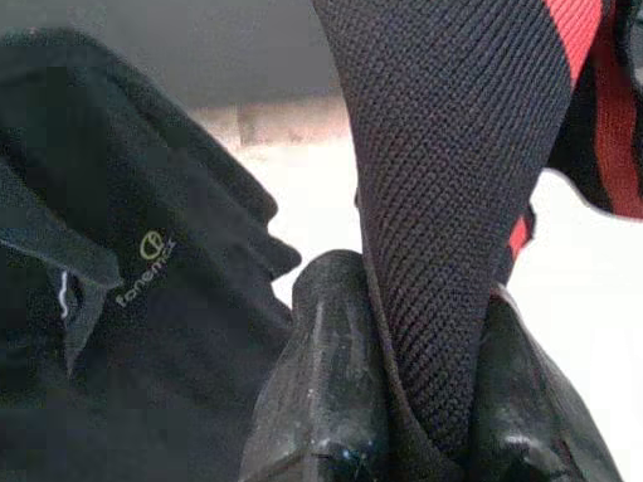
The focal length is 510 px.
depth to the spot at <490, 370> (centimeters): 6.2
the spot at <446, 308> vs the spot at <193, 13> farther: spot at <193, 13>
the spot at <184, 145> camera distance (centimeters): 39.3
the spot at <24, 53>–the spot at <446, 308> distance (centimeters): 31.0
